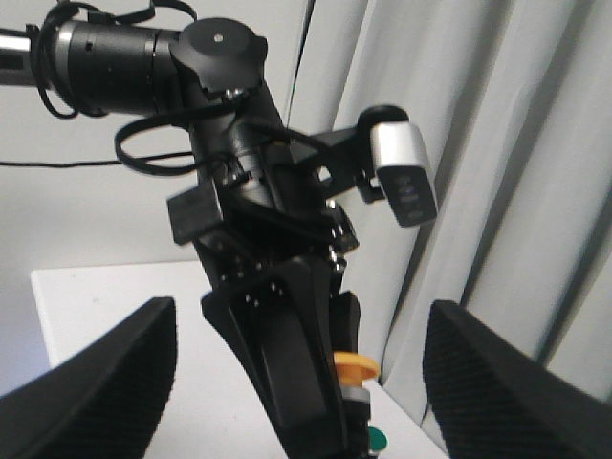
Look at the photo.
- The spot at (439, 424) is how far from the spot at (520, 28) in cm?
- roughly 55.2 centimetres
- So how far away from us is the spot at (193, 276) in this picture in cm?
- Looks like 98.6 centimetres.
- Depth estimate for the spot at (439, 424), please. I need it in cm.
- It's about 10.9 centimetres away.
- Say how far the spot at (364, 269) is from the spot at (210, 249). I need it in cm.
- About 63.3 centimetres.
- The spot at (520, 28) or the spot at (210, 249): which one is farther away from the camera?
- It's the spot at (520, 28).
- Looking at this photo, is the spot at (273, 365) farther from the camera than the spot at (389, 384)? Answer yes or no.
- No
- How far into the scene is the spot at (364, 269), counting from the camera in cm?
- Around 81.2 centimetres.
